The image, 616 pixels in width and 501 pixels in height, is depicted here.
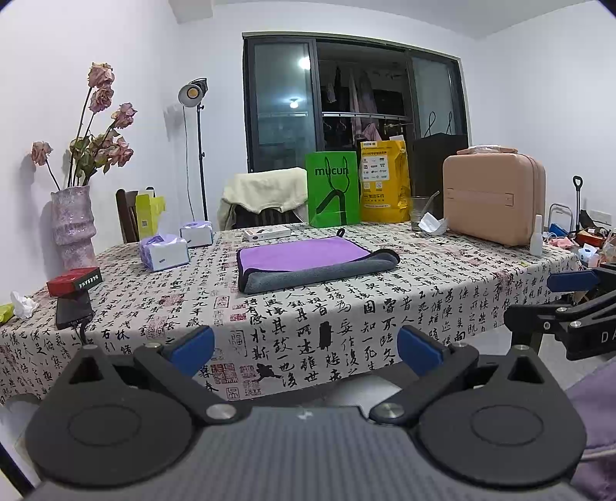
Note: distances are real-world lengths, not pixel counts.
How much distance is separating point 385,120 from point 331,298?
3468 mm

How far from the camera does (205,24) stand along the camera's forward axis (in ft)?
5.90

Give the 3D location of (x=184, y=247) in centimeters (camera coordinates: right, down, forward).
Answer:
(-28.3, -2.1, 62.9)

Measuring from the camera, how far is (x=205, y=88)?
174.7 cm

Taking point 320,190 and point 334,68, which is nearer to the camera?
point 320,190

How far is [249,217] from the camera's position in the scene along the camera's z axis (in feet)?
5.78

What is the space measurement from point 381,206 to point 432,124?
2.21 meters

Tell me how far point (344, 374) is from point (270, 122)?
2375mm

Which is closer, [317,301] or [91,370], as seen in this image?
[91,370]

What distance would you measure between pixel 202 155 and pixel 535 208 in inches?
80.35

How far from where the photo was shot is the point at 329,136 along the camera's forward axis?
127.10 inches

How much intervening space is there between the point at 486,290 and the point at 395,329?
190mm

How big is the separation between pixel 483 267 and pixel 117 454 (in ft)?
1.91

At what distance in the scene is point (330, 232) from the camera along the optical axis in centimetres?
90.4

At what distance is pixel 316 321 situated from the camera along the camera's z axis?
0.38 metres

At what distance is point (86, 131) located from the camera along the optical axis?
20.31 inches

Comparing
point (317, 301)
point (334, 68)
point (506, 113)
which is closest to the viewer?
point (317, 301)

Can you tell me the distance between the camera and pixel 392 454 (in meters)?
0.04

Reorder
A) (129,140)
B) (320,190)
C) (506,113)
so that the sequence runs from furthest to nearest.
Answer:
(506,113)
(129,140)
(320,190)

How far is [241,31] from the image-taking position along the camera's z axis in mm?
1902

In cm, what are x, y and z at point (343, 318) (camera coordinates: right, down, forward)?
(5.1, 8.4, 38.4)

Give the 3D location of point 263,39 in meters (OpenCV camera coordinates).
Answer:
(-0.385, -1.939, 2.022)

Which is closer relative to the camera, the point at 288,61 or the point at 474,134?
the point at 288,61
